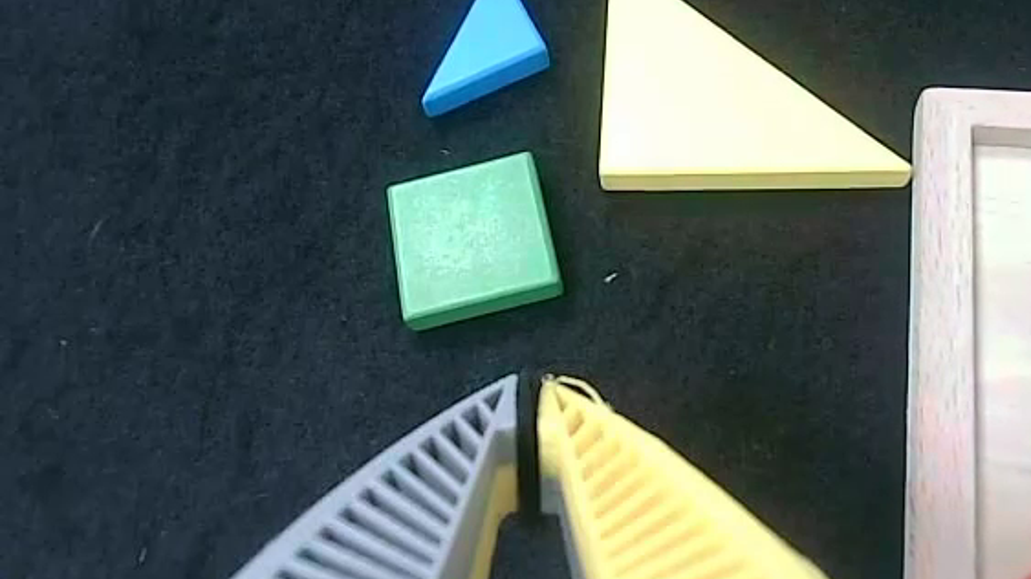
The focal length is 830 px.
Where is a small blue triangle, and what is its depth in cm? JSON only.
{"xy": [486, 43], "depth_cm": 20.9}
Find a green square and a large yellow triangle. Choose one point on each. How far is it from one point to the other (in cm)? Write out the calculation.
Green square: pixel (475, 237), depth ≈ 18.5 cm
Large yellow triangle: pixel (705, 112), depth ≈ 19.4 cm
Gap in the image plane ≈ 6.0 cm
Depth gap = 19.4 − 18.5 = 0.9 cm
Total distance = √(gap in the image plane² + depth gap²) = √(6.0² + 0.9²) = 6.1 cm
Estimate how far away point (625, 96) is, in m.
0.20
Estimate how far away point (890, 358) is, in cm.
16.8
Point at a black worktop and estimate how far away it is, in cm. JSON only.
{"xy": [185, 22], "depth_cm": 23.4}
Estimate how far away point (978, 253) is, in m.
0.17
